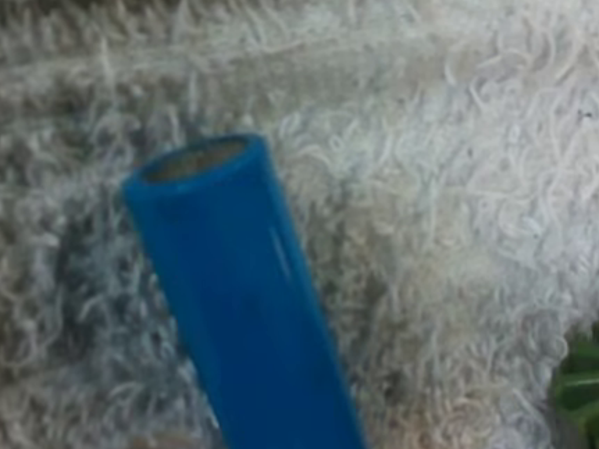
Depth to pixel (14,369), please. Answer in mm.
106 millimetres.
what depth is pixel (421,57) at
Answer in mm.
120 millimetres.
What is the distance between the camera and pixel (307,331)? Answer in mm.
106 millimetres.
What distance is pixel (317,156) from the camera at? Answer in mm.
117 millimetres.
